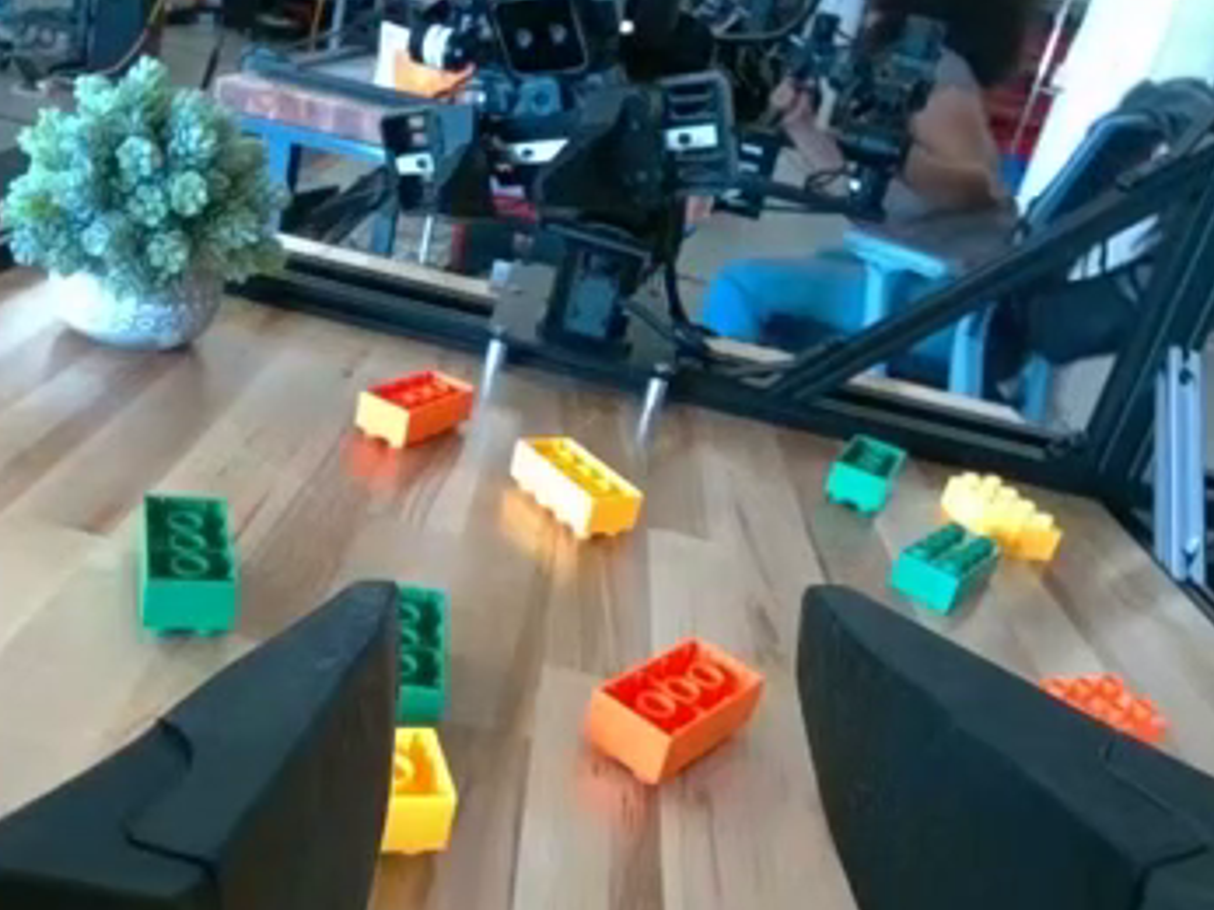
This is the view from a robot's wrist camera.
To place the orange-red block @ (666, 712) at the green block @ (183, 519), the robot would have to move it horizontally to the left in the image.
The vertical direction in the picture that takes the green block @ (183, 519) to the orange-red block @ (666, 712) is down.
